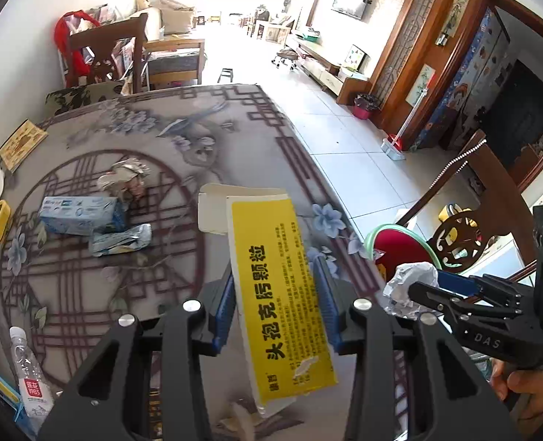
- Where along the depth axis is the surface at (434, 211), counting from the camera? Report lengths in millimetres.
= 1637
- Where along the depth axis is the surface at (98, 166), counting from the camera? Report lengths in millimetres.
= 327
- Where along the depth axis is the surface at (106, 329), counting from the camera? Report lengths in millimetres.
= 204
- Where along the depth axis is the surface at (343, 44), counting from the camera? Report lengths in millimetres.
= 2325
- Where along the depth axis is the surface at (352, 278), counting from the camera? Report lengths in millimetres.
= 314
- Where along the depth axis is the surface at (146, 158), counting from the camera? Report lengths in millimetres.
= 360
